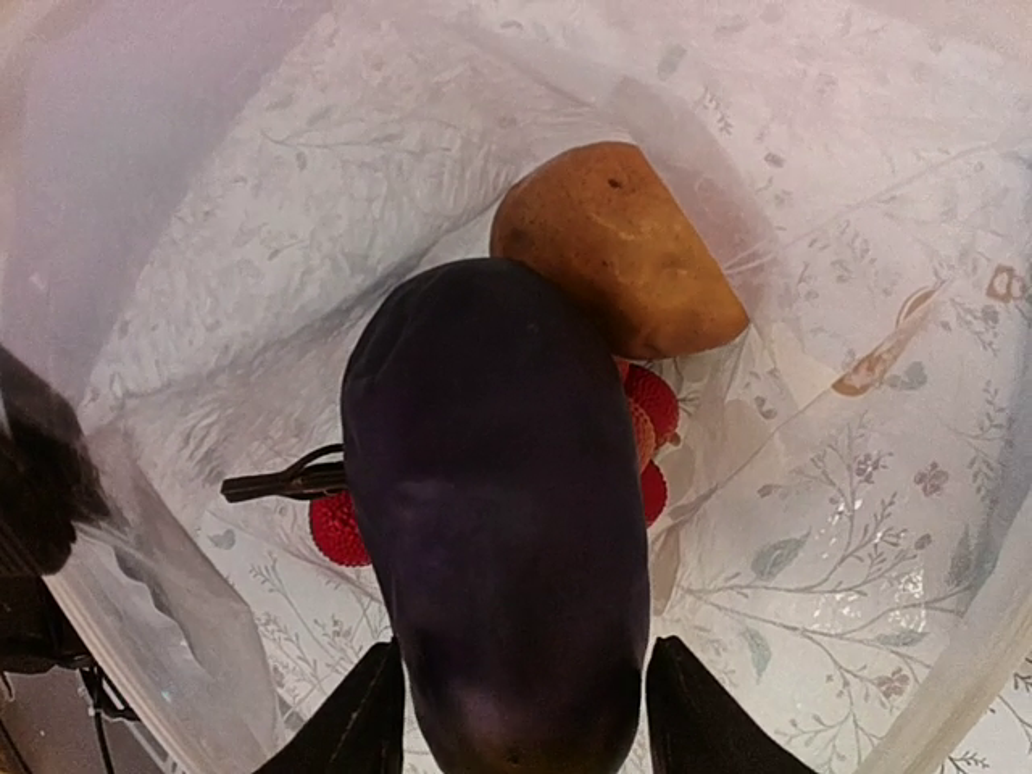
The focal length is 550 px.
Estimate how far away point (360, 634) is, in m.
0.262
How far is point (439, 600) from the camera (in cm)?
9.3
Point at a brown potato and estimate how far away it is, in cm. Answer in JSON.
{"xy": [592, 218], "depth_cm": 15.0}
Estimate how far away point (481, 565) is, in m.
0.093
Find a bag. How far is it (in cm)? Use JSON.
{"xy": [231, 170], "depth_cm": 39.0}
